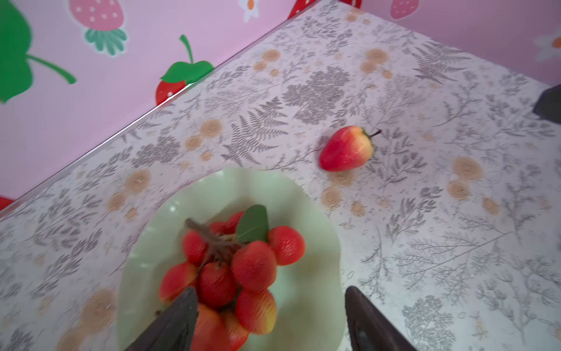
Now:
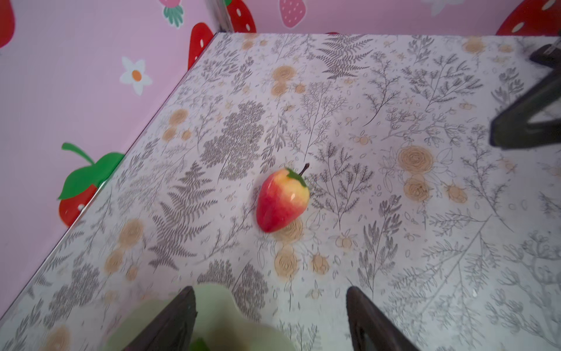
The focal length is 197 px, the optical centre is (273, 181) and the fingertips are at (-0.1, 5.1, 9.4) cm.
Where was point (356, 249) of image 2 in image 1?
[390, 210]
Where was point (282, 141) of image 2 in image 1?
[357, 110]
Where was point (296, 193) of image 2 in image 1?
[365, 146]
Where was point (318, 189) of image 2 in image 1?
[375, 158]
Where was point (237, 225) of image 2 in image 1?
[299, 157]
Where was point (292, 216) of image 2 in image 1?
[353, 163]
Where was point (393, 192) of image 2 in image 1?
[437, 184]
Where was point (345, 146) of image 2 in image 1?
[410, 135]
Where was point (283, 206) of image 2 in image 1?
[350, 151]
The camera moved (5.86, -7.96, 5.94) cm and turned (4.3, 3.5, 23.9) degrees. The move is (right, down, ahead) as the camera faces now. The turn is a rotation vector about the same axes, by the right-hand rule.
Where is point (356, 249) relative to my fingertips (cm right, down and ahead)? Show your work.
Same point in image 1: (390, 210)
Lens distortion: small
Corrected for the turn = (390, 210) rotated by (-4.3, -3.5, -23.9) degrees = (380, 177)
Disparity in y = 177 - 249 = -72 px
Pixels from centre = 177 - 181 = -4 px
Depth = (focal length × move down - pixels from centre × move ahead) / disparity = (197 × (-7.96) - (-4) × 5.94) / (-72) = (-1568.12 - (-23.76)) / (-72) = -1544.36 / (-72) = 21.4 cm
Right of the camera ≈ 9.0 cm
Down from the camera ≈ 6.9 cm
From the fingertips = (right, down, depth) - fingertips = (9.0, 6.9, 21.4) - (-0.1, 5.1, 9.4) = (9.1, 1.8, 12.0) cm
Would the fingertips close on that exact spot? no
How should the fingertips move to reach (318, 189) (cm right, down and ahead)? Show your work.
Same point in image 1: (375, 158)
Lens distortion: small
Corrected for the turn = (375, 158) rotated by (-4.3, -3.5, -23.9) degrees = (345, 138)
Disparity in y = 138 - 189 = -51 px
Pixels from centre = 138 - 181 = -43 px
Depth = (focal length × move down - pixels from centre × move ahead) / disparity = (197 × (-7.96) - (-43) × 5.94) / (-51) = (-1568.12 - (-255.42)) / (-51) = -1312.7 / (-51) = 25.7 cm
Right of the camera = (x - centre x) × depth / focal length = (318 - 273) × 25.7 / 197 = 5.9 cm
Down from the camera = (y - centre y) × depth / focal length = (189 - 181) × 25.7 / 197 = 1.0 cm
From the fingertips = (right, down, depth) - fingertips = (5.9, 1.0, 25.7) - (-0.1, 5.1, 9.4) = (6.0, -4.1, 16.3) cm
Would the fingertips close on that exact spot? no
